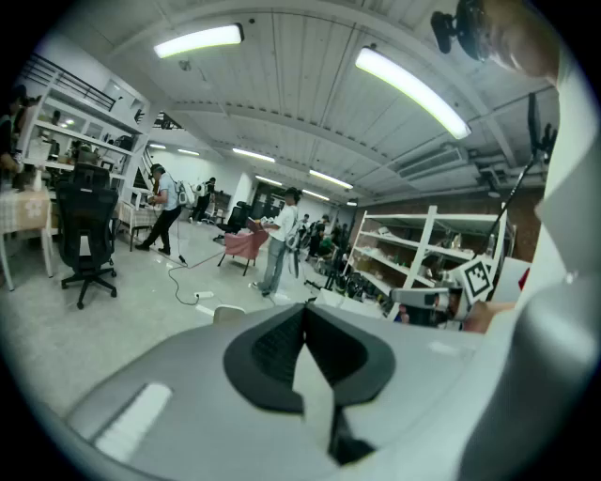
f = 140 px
1. Compared with the spot at (317, 172), is the spot at (290, 276) farther from the camera? (yes/no)
No.
2. Camera-to-spot at (187, 175) range? Reply in plain English.
The picture puts the spot at (187, 175) at a depth of 4.44 m.
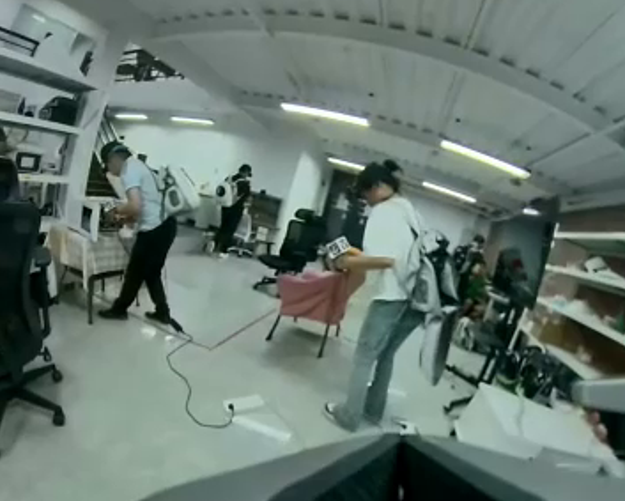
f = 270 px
3. Compared with the spot at (392, 199), is the spot at (238, 193) farther from the camera? (yes/no)
Yes.
4. Camera-to-spot at (484, 227) range? Reply in plain English.
The picture puts the spot at (484, 227) at a depth of 4.37 m.
